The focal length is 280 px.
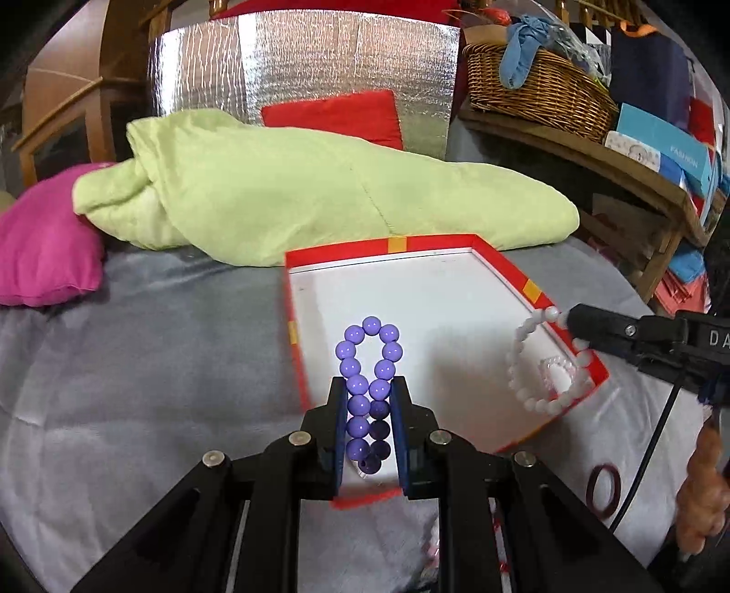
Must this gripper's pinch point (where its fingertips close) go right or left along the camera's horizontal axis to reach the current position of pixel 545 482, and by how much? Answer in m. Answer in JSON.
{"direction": "right", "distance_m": 0.049}

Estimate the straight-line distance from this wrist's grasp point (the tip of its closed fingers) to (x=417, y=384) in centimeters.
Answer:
9.9

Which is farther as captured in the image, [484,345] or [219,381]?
[484,345]

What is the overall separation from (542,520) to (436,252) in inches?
13.87

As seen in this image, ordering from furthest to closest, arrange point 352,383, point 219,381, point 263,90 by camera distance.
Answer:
point 263,90, point 219,381, point 352,383

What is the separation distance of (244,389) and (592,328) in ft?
0.811

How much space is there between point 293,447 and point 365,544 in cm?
11.9

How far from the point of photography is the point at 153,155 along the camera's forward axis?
0.242m

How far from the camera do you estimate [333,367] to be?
0.750ft

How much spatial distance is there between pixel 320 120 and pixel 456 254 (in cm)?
61.6

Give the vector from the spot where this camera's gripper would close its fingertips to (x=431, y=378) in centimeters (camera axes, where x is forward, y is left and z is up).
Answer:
(9.0, -5.5, -1.9)

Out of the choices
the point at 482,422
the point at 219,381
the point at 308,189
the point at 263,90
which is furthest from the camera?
the point at 263,90

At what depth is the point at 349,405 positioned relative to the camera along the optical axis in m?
0.111

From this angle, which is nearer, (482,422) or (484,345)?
(482,422)

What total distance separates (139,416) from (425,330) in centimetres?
28.1

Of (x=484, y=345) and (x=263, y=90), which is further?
(x=263, y=90)

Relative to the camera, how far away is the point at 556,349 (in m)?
0.243

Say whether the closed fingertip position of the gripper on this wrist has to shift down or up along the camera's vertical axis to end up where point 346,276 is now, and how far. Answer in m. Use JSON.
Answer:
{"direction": "up", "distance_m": 0.076}

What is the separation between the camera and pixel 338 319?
269mm

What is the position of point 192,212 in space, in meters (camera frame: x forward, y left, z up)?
(0.263, 0.197, 0.116)

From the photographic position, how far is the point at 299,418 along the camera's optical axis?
0.650 ft

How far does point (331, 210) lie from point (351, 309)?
0.133 metres

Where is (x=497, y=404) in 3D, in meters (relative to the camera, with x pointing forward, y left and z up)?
(0.202, -0.108, -0.074)

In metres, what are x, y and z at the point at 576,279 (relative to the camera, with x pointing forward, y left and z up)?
(0.364, -0.351, 0.055)

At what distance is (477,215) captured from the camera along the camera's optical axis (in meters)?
0.366

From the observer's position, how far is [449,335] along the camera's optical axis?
10.08 inches

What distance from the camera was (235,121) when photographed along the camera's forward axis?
37.4cm
